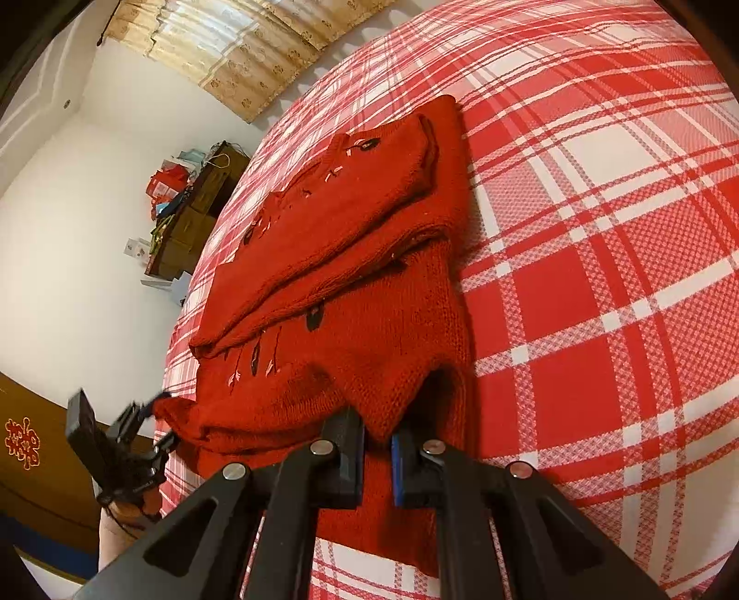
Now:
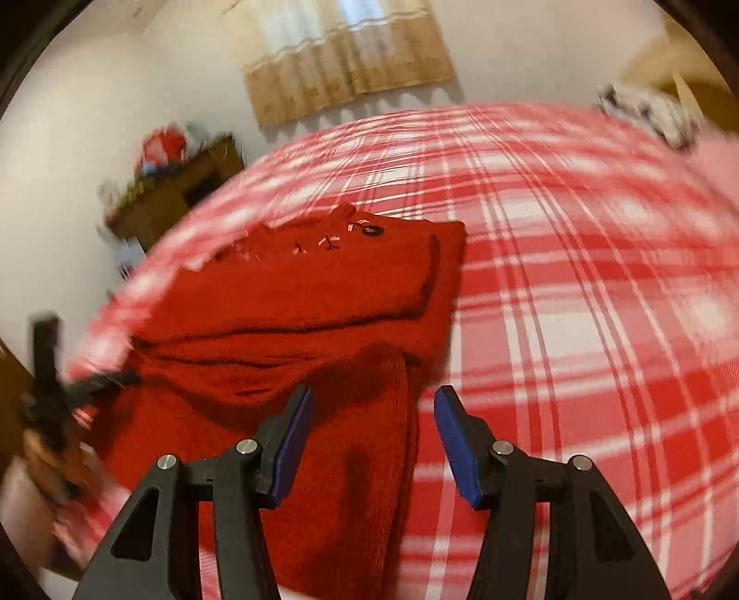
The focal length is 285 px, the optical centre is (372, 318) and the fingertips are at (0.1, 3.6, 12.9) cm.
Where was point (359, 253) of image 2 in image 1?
[360, 167]
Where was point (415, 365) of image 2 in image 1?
[442, 239]
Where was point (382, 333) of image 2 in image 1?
[399, 223]
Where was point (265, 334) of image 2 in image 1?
[295, 281]
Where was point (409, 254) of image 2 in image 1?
[404, 141]
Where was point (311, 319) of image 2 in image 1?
[330, 245]
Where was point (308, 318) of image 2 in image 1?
[326, 246]
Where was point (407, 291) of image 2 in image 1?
[408, 172]
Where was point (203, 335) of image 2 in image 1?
[247, 311]
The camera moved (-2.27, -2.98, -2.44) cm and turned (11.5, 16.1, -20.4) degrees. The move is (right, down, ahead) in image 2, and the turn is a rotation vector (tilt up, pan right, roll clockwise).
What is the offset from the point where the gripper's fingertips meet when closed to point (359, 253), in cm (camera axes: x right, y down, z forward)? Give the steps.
Same point in image 1: (360, 167)
Lens distortion: too large to triangulate
Depth ≈ 25.4 cm
Right of the camera = (x - centre x) * depth / focal length = (359 - 372) * 25.4 / 285 = -1.2 cm
Down from the camera = (y - centre y) * depth / focal length = (253 - 318) * 25.4 / 285 = -5.8 cm
Offset = (right, down, depth) - fingertips = (-1.2, -5.8, 25.4) - (0.1, 3.6, 12.9) = (-1.3, -9.4, 12.5) cm
Is that point where the fingertips would close? no
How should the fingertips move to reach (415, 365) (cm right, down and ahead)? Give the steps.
Same point in image 1: (442, 239)
Lens distortion: small
Without the rotation = (442, 239) rotated by (-11.5, -16.1, 20.4) degrees = (373, 313)
Shift in y = 313 - 365 = -52 px
Pixels from centre = 313 - 318 = -5 px
Depth = (focal length * move down - pixels from centre * move ahead) / shift = (285 * (-2.98) - (-5) * (-2.44)) / (-52) = (-849.3 - 12.2) / (-52) = -861.5 / (-52) = 16.6 cm
Right of the camera = (x - centre x) * depth / focal length = (415 - 372) * 16.6 / 285 = 2.5 cm
Down from the camera = (y - centre y) * depth / focal length = (365 - 318) * 16.6 / 285 = 2.7 cm
Offset = (right, down, depth) - fingertips = (2.5, 2.7, 16.6) - (0.1, 3.6, 12.9) = (2.4, -0.9, 3.7) cm
Is that point where the fingertips would close? no
